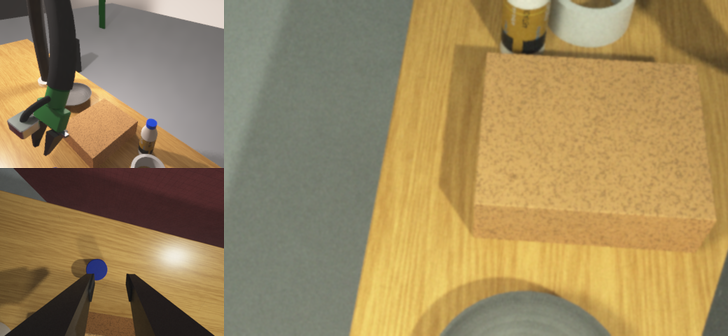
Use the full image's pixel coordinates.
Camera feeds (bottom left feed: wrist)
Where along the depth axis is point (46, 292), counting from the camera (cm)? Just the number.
21.6
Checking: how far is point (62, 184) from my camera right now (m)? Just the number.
0.490
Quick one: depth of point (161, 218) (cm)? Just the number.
60.4
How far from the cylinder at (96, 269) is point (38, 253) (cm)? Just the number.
13.2
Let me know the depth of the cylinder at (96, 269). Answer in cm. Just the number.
19.1
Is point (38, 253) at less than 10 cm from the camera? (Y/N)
N
